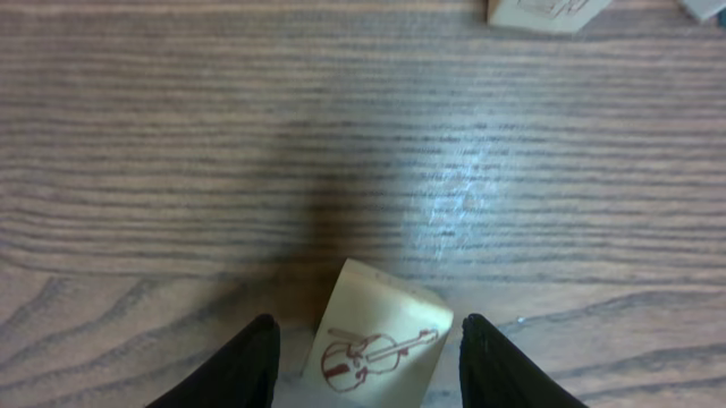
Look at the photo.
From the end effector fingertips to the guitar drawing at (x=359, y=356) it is 0.7 cm.
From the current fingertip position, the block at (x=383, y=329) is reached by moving 0.6 cm to the right, 0.6 cm up and 0.4 cm back.
